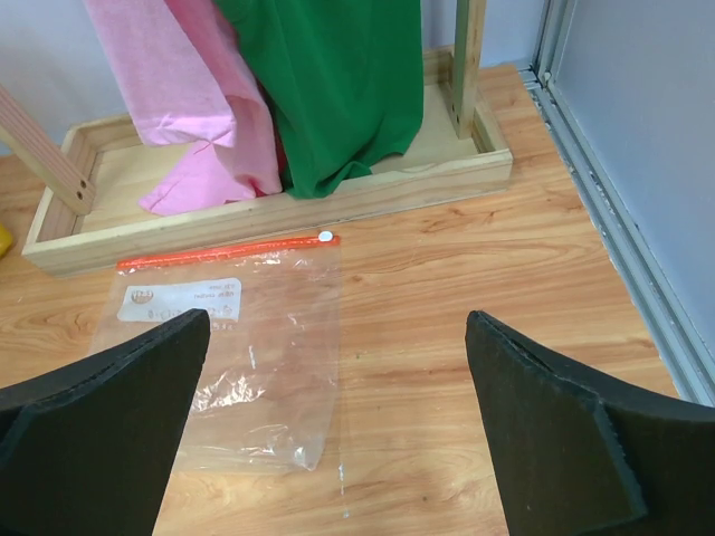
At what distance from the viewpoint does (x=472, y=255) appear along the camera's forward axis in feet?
1.53

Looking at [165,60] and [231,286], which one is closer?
[165,60]

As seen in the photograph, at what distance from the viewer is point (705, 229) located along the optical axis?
14.96 inches

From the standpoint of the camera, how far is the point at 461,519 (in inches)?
13.21

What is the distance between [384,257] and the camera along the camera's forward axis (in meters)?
0.48

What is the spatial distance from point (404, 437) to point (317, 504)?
9.0 cm

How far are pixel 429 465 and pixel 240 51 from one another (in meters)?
0.35

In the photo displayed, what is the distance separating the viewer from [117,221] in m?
0.57

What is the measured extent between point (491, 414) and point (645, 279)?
0.40 metres

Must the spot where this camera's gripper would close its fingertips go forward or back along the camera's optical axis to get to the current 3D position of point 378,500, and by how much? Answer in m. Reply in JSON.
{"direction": "forward", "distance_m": 0.202}

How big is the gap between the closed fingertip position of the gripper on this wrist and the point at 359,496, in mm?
268

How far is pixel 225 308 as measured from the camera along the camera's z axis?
0.47m

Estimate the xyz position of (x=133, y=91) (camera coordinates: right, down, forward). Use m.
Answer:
(-0.154, -0.122, 0.301)

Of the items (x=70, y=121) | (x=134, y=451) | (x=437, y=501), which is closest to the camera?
(x=134, y=451)

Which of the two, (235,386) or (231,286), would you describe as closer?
(235,386)

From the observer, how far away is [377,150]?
53.5cm

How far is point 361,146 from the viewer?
49.7 centimetres

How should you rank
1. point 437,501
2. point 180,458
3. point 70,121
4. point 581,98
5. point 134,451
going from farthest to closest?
point 70,121, point 581,98, point 180,458, point 437,501, point 134,451

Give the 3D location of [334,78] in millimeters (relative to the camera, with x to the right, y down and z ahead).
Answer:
(-18, -170, 395)

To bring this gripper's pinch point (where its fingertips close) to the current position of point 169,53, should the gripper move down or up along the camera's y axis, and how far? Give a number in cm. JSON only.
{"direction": "up", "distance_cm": 14.8}

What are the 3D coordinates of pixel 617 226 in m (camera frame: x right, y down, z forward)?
(0.294, -0.044, 0.482)

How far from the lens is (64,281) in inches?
20.87

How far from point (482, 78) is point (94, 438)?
667 mm

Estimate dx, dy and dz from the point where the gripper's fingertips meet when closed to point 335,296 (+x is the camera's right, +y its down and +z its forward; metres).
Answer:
(-0.013, 0.014, 0.314)

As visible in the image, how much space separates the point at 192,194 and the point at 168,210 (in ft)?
0.12

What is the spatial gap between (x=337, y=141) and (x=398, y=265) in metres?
0.14

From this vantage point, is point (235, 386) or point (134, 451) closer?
point (134, 451)
